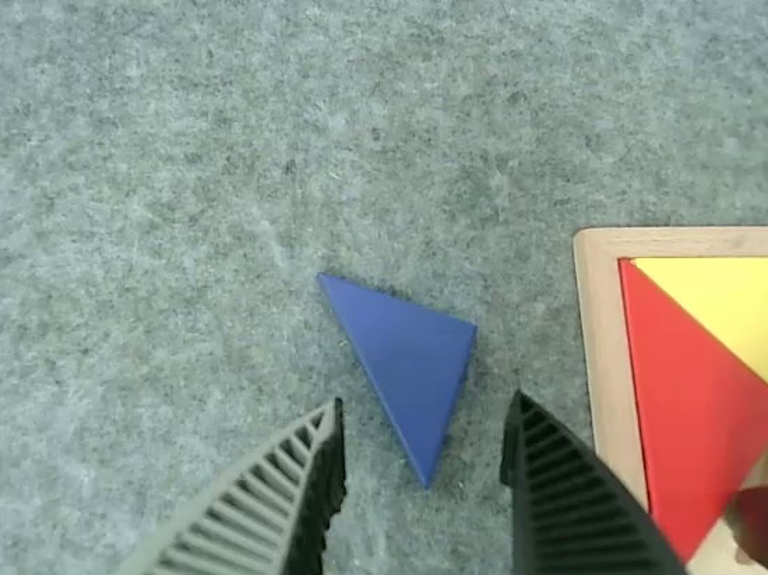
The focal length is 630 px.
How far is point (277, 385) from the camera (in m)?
0.178
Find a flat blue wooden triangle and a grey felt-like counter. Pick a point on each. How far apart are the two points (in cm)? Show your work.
Flat blue wooden triangle: pixel (407, 363), depth ≈ 17.5 cm
Grey felt-like counter: pixel (136, 166), depth ≈ 18.7 cm
Difference in the image plane ≈ 9.9 cm
Depth difference = 18.7 - 17.5 = 1.2 cm
Total distance = sqrt(difference in the image plane^2 + depth difference^2) = sqrt(9.9^2 + 1.2^2) = 10.0 cm
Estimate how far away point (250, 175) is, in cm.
19.2
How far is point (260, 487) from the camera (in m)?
0.100
